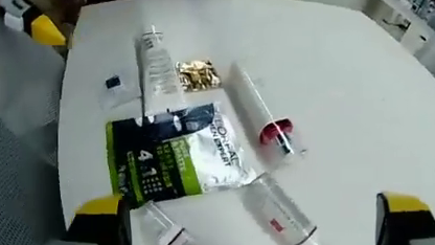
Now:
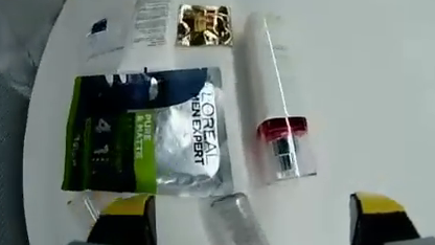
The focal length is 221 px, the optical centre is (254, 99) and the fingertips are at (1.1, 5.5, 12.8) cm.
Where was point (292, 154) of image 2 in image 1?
[287, 144]
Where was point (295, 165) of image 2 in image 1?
[291, 150]
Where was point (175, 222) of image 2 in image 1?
[222, 210]
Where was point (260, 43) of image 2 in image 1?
[247, 80]
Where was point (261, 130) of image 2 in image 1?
[263, 135]
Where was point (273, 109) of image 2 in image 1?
[268, 118]
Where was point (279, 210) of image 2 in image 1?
[291, 182]
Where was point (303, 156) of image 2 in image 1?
[295, 141]
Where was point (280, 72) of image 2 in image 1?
[262, 96]
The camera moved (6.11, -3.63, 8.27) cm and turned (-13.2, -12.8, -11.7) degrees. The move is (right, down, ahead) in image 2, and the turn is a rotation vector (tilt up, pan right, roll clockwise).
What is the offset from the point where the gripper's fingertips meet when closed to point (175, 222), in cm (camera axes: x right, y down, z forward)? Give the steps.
In image 1: (222, 210)
Lens distortion: too large to triangulate
Depth ≈ 14.7 cm
Right of the camera ≈ -6.3 cm
Down from the camera ≈ 9.8 cm
Offset = (right, down, depth) − fingertips = (-6.3, 9.8, 14.7) − (1.1, 5.5, 12.8) = (-7.4, 4.3, 1.9) cm
If I closed now, would that point be between the fingertips? no
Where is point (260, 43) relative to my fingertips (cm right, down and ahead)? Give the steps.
In image 1: (247, 80)
Lens distortion: small
With the camera's turn undone = (247, 80) rotated by (13.2, 12.8, 11.7) degrees = (307, 30)
Parallax in x = 307 − 260 = 47 px
Pixels from centre = 307 − 254 = 53 px
Depth = (focal length × move right − pixels from centre × move ahead) ÷ parallax = (221 × 6.11 − 53 × 8.27) ÷ 47 = (1350.31 − 438.31) ÷ 47 = 912 ÷ 47 = 19.4 cm
Right of the camera = (x − centre x) × depth ÷ focal length = (260 − 254) × 19.4 ÷ 221 = 0.5 cm
Down from the camera = (y − centre y) × depth ÷ focal length = (43 − 99) × 19.4 ÷ 221 = -4.9 cm
Offset = (right, down, depth) − fingertips = (0.5, -4.9, 19.4) − (1.1, 5.5, 12.8) = (-0.6, -10.4, 6.6) cm
If I closed now, would that point be between the fingertips? no
